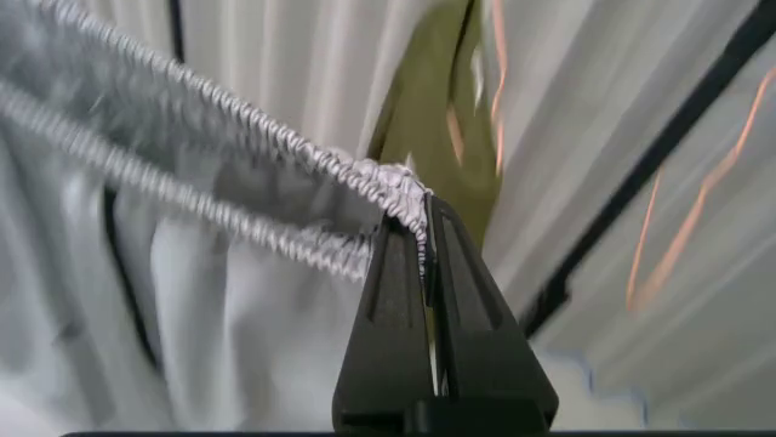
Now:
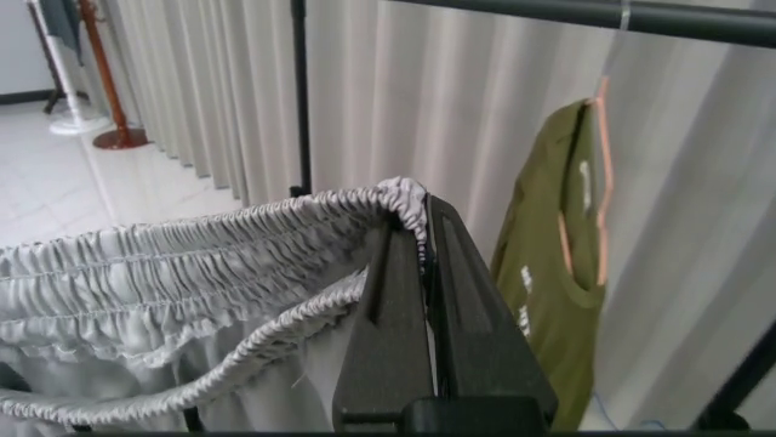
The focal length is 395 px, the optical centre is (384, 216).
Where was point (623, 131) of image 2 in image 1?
[511, 44]
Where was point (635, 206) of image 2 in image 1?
[513, 120]
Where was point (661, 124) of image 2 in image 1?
[544, 40]
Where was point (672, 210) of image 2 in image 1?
[542, 125]
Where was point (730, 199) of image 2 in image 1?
[587, 118]
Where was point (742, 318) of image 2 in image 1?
[579, 221]
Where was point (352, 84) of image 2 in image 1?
out of view
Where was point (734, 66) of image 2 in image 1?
out of view
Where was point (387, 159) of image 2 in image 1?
[277, 52]
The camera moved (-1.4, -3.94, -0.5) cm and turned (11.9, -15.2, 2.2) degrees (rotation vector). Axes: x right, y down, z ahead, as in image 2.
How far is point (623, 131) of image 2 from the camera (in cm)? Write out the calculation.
Match in image 1: (511, 44)
Lens distortion: small
Without the rotation = (511, 44) rotated by (-11.9, 15.2, -2.2) degrees = (620, 113)
Parallax in y = 113 − 131 = -18 px
Pixels from centre = 113 − 216 = -103 px
Depth = (focal length × move down − pixels from centre × move ahead) ÷ parallax = (395 × (-3.94) − (-103) × (-0.5)) ÷ (-18) = (-1556.3 − 51.5) ÷ (-18) = -1607.8 ÷ (-18) = 89.3 cm
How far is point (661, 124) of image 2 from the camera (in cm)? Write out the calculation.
Match in image 1: (544, 40)
Lens distortion: small
Without the rotation = (544, 40) rotated by (-11.9, 15.2, -2.2) degrees = (659, 105)
Parallax in y = 105 − 124 = -19 px
Pixels from centre = 105 − 216 = -111 px
Depth = (focal length × move down − pixels from centre × move ahead) ÷ parallax = (395 × (-3.94) − (-111) × (-0.5)) ÷ (-19) = (-1556.3 − 55.5) ÷ (-19) = -1611.8 ÷ (-19) = 84.8 cm
